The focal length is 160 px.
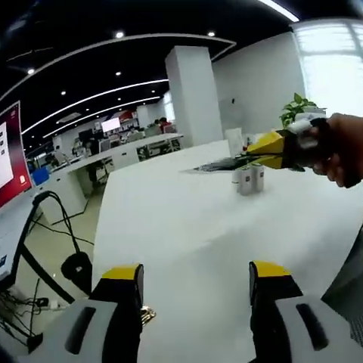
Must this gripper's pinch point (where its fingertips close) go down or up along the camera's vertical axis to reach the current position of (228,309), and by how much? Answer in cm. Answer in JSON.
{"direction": "down", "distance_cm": 11.5}

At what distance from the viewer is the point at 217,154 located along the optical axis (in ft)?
2.947

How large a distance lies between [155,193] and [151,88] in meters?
6.283

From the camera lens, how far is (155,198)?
53.0cm

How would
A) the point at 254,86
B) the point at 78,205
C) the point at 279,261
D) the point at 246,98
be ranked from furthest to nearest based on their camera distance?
1. the point at 246,98
2. the point at 254,86
3. the point at 78,205
4. the point at 279,261

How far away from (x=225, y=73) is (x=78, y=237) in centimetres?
420.8

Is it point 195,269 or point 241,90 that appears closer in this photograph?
point 195,269

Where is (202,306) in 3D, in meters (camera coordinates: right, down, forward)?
(0.026, 0.176, 0.174)

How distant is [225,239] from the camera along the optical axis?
0.292 m

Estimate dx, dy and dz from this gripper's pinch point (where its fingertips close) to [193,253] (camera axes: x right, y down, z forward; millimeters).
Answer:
(15, 76, 155)

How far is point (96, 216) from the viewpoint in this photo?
7.150 ft

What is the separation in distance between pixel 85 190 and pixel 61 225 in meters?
0.943

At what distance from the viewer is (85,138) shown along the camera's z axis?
4618mm

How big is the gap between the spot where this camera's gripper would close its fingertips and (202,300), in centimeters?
13.1

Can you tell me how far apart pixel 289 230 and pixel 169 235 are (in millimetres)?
263

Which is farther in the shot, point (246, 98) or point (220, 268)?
point (246, 98)

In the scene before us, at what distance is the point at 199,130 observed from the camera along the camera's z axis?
287.3 centimetres

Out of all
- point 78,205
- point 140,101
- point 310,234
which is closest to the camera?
point 310,234

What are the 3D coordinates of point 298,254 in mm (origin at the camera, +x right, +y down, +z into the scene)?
(203, 126, 203)

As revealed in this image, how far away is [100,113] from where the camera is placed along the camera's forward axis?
5425 mm

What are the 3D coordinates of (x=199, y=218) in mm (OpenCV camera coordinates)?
(43, 89, 378)

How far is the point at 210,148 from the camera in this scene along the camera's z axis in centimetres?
112.4

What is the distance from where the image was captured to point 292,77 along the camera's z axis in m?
1.705

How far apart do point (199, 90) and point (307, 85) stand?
192.5 centimetres

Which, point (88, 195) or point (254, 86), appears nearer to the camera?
point (254, 86)

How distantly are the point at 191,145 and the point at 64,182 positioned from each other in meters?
2.340

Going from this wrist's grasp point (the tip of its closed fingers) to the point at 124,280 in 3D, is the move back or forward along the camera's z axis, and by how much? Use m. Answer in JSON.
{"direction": "back", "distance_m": 0.045}
